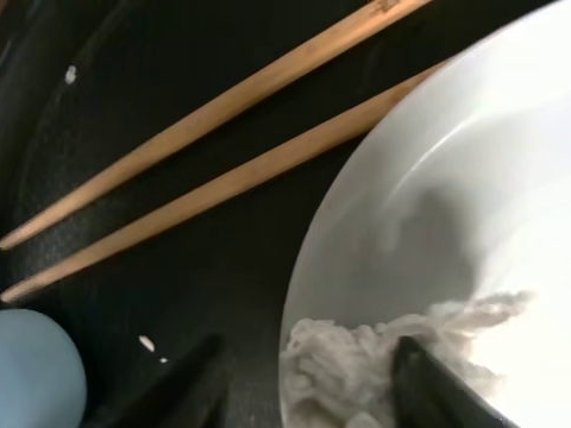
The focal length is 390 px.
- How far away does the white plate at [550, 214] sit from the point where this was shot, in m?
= 0.093
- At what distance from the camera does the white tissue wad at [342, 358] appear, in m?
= 0.088
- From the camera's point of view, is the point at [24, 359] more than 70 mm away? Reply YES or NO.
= YES.
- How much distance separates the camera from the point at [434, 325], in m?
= 0.095
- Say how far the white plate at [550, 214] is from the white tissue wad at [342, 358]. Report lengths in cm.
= 6.3
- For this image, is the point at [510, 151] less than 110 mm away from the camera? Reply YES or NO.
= YES.
